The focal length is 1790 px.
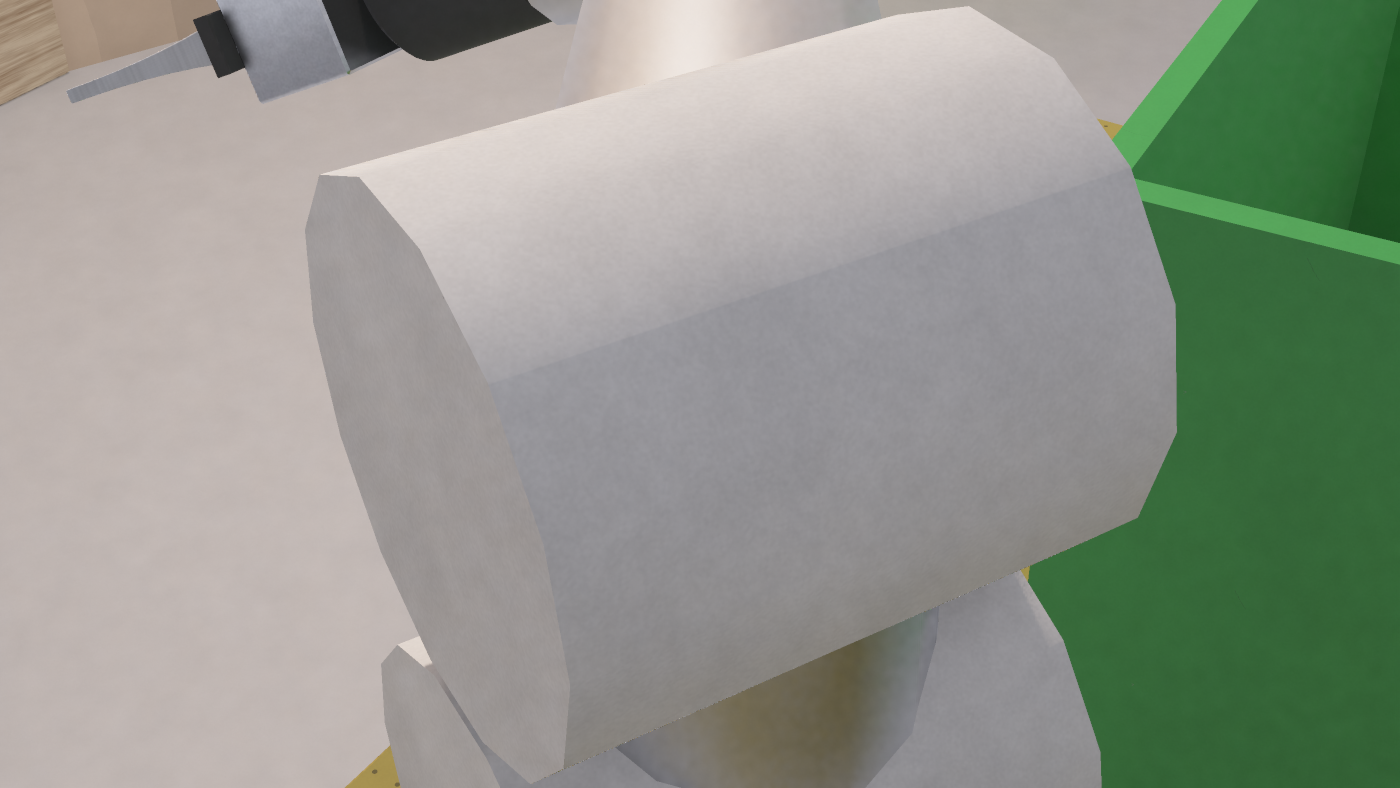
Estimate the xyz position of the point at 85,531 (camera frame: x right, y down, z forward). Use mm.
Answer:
(-624, 140, 1823)

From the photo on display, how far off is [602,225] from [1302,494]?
237 mm

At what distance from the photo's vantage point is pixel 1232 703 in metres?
0.444

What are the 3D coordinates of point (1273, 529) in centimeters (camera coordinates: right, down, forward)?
(13.1, 3.1, 41.0)

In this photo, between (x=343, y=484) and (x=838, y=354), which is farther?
(x=343, y=484)

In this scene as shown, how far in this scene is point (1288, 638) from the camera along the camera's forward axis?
1.393ft

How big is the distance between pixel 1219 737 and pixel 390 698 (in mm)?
233

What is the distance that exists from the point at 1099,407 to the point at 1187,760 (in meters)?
0.250

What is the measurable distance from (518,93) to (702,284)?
2410 millimetres

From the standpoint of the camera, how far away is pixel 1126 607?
445 millimetres

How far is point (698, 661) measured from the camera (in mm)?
227

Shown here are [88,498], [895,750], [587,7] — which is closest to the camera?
[895,750]

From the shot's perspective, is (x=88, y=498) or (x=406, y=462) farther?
(x=88, y=498)

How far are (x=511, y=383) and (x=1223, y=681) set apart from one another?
0.289m

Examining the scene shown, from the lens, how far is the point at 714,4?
309 millimetres

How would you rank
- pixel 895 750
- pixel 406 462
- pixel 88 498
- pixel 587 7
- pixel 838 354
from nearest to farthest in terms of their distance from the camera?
1. pixel 838 354
2. pixel 406 462
3. pixel 895 750
4. pixel 587 7
5. pixel 88 498

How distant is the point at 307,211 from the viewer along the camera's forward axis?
232.3 cm

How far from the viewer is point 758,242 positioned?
223 mm

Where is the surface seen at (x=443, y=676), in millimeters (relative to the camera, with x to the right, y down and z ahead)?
(-39, 43, 273)

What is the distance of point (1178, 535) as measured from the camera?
0.425 m

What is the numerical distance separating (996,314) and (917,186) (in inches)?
0.77

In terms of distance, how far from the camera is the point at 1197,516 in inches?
16.49
